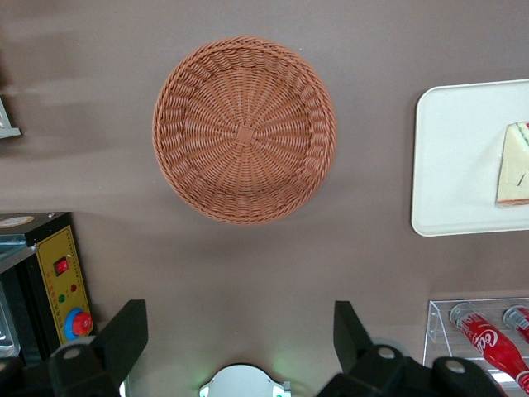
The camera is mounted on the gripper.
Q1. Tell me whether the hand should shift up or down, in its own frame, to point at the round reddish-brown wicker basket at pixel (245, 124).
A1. up

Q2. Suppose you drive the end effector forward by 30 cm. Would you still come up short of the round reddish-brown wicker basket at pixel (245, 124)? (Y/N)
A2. Y

